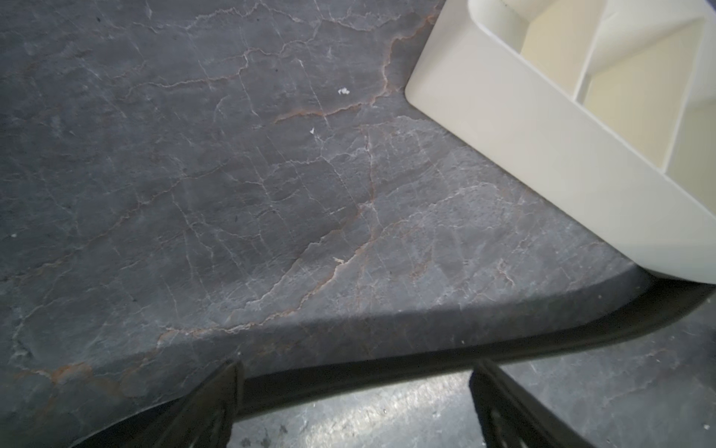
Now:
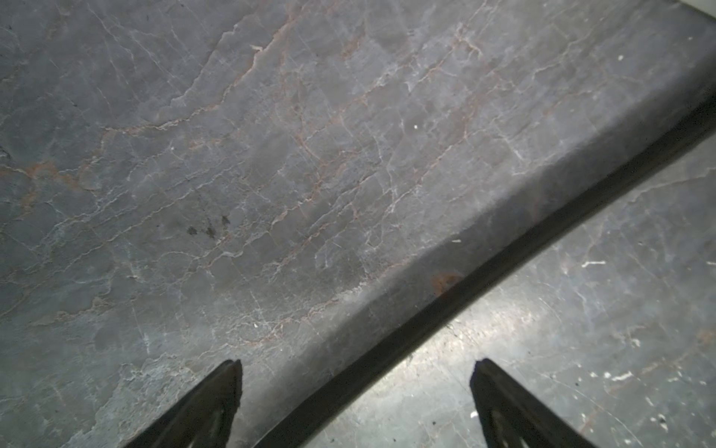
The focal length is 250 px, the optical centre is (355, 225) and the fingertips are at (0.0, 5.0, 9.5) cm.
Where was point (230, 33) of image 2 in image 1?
[316, 244]
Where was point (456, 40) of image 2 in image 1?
[498, 272]
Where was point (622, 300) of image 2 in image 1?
out of view
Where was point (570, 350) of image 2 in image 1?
out of view
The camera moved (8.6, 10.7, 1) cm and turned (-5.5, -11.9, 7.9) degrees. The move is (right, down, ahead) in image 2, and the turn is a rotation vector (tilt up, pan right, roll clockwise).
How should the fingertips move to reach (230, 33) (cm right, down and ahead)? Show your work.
Match in image 1: (316, 244)
Lens distortion: small
Without the rotation = (316, 244) rotated by (5.5, 11.9, -7.9) degrees = (369, 221)
Shift in y = 221 − 33 = 188 px
Pixels from centre = 221 − 225 = -4 px
Depth = (focal length × move down − pixels from centre × move ahead) ÷ shift = (250 × 10.7 − (-4) × 1) ÷ 188 = (2675 − (-4)) ÷ 188 = 2679 ÷ 188 = 14.2 cm
Right of the camera ≈ -7.1 cm
Down from the camera ≈ -10.2 cm
Offset = (right, down, depth) − fingertips = (-7.1, -10.2, 14.2) − (0.0, 5.0, 9.5) = (-7.1, -15.2, 4.7) cm
Between the fingers? no
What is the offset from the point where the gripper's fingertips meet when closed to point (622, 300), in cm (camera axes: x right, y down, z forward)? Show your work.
Match in image 1: out of view, so can't triangulate
Depth by eye ≈ 16.3 cm
Right of the camera ≈ 17.5 cm
Down from the camera ≈ 4.5 cm
Offset = (right, down, depth) − fingertips = (17.5, 4.5, 16.3) − (0.0, 5.0, 9.5) = (17.5, -0.5, 6.8) cm
Between the fingers? no
